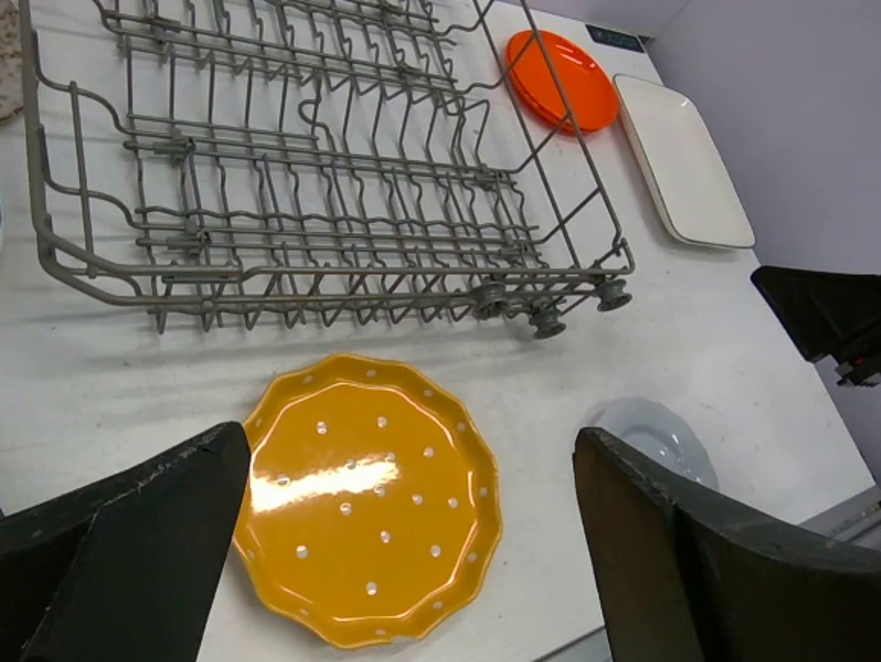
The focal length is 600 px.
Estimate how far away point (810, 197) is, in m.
0.760
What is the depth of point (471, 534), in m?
0.431
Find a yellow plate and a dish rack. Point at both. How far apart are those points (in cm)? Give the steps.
Yellow plate: at (368, 534), depth ≈ 40.0 cm
Dish rack: at (304, 156), depth ≈ 50.7 cm
Difference across the image ≈ 29.9 cm
Depth difference = 50.7 - 40.0 = 10.7 cm
Straight-line distance = √(difference across the image² + depth difference²) = √(29.9² + 10.7²) = 31.8 cm
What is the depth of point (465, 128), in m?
0.617
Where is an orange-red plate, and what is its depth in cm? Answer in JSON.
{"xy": [595, 99], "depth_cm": 72.2}
